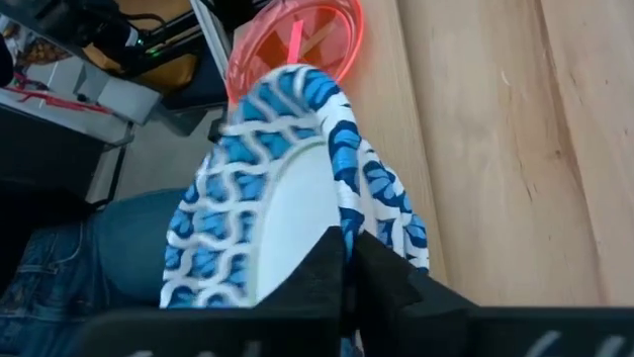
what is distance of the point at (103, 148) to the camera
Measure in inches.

Approximately 75.5 inches

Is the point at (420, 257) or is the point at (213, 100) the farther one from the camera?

The point at (213, 100)

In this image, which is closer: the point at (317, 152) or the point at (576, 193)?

The point at (317, 152)

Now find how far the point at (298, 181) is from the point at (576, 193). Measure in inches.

Approximately 7.4 inches

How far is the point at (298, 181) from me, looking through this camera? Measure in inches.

Approximately 7.6 inches

